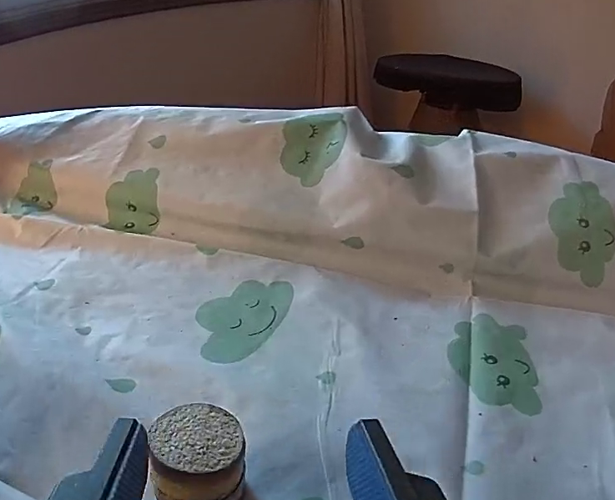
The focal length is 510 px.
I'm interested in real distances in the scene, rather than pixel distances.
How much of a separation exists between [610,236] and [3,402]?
32.9 centimetres

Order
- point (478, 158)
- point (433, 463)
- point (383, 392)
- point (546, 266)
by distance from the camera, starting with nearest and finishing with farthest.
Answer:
1. point (433, 463)
2. point (383, 392)
3. point (546, 266)
4. point (478, 158)

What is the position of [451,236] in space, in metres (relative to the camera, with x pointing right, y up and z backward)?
(0.080, 0.008, -0.279)

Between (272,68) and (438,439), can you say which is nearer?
(438,439)

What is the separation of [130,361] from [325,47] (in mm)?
2189

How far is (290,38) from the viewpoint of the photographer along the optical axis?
6.745ft

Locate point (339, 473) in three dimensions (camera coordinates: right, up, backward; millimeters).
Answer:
(13, -79, -169)

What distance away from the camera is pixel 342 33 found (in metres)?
2.130

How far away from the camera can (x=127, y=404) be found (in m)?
0.196

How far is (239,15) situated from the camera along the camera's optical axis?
70.07 inches

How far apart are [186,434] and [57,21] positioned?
1.390 meters

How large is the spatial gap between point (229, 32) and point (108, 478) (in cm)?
188.6

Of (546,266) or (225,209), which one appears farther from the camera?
(225,209)

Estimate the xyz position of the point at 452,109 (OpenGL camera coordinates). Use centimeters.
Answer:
(56.8, 54.5, -188.4)

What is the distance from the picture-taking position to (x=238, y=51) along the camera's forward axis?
1.824 metres

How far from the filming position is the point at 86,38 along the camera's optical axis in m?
1.276

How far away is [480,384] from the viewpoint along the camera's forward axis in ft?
0.686

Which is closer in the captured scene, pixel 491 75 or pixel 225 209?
pixel 225 209

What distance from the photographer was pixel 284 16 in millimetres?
1991

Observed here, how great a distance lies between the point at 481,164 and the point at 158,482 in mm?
251

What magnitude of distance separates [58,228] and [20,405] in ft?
0.519

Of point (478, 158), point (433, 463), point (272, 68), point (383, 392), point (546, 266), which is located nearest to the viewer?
point (433, 463)

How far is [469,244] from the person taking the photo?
0.908ft
